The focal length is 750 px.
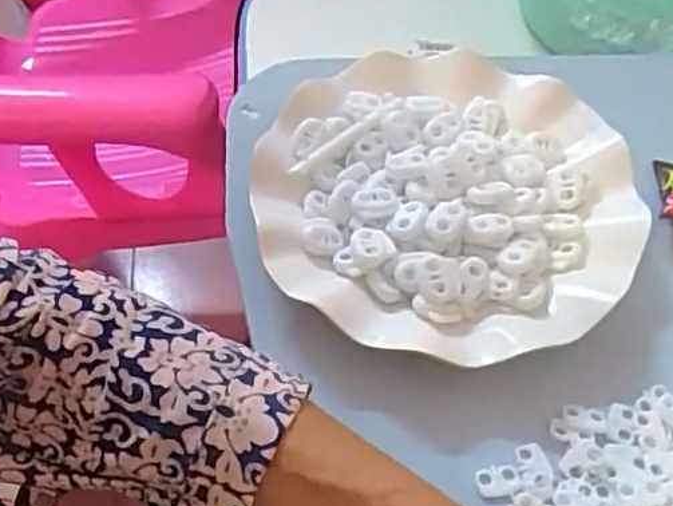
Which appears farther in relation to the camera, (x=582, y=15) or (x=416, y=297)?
(x=582, y=15)

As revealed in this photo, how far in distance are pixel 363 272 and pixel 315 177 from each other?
0.061 metres

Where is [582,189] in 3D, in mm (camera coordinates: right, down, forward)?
(119, -30, 390)

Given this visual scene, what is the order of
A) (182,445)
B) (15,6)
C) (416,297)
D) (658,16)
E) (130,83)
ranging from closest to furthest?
(182,445) → (416,297) → (658,16) → (130,83) → (15,6)

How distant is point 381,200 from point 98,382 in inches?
6.34

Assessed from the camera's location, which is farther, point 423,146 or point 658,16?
point 658,16

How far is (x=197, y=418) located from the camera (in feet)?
0.896

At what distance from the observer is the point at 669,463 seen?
1.063ft

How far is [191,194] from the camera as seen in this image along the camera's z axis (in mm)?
748

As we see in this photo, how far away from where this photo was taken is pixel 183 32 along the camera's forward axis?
1.077 metres

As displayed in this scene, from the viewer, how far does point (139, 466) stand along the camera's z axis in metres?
0.279

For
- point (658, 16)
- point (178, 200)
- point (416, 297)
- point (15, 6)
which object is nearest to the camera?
point (416, 297)

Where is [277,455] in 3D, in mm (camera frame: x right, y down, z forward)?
(-21, 73, 266)

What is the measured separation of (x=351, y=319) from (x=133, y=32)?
876 millimetres

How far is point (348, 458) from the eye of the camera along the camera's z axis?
0.267 meters

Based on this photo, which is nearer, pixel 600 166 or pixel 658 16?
pixel 600 166

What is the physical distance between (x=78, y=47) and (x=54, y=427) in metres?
0.905

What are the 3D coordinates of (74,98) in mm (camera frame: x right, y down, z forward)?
(-210, -123, 599)

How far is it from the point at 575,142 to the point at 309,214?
142 mm

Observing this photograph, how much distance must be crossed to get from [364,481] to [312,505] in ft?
0.072

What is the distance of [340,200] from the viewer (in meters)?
0.374

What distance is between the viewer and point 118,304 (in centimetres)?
29.6

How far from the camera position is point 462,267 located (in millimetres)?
349
